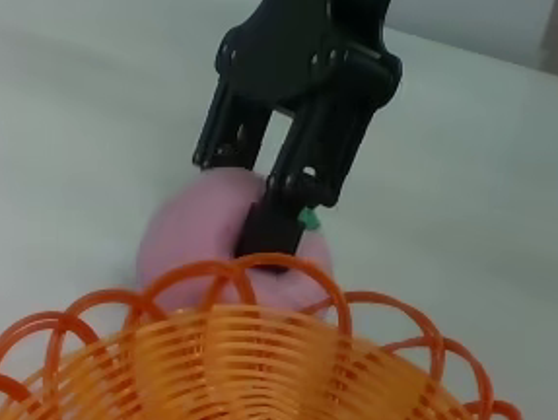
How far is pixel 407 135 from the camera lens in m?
0.602

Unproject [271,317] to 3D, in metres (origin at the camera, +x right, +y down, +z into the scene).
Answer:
(-0.002, 0.030, 0.327)

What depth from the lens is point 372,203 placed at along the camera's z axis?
50.9cm

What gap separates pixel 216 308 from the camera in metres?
0.323

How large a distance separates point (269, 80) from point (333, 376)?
0.303 ft

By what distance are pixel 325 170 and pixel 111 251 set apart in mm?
104

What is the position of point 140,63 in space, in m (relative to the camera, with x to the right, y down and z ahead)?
(-0.073, -0.078, 0.622)

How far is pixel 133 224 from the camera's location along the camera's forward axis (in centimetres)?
44.4

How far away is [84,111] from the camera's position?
21.27 inches

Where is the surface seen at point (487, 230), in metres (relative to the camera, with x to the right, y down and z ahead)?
(0.089, 0.009, 0.507)

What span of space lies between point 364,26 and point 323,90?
2.4 cm

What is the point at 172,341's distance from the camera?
0.314 metres

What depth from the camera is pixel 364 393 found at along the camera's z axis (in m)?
0.323

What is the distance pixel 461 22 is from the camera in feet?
2.601

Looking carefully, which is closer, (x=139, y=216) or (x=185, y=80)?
(x=139, y=216)

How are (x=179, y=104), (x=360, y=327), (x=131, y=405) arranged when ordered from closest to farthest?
(x=131, y=405) → (x=360, y=327) → (x=179, y=104)

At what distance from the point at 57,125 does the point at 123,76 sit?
0.086 metres

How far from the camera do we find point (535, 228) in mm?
520

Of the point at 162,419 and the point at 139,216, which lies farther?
the point at 139,216

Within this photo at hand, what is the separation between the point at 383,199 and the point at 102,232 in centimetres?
13.9

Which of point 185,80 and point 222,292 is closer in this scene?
point 222,292

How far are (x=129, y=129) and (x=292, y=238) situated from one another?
19.1cm

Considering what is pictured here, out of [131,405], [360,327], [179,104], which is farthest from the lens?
[179,104]
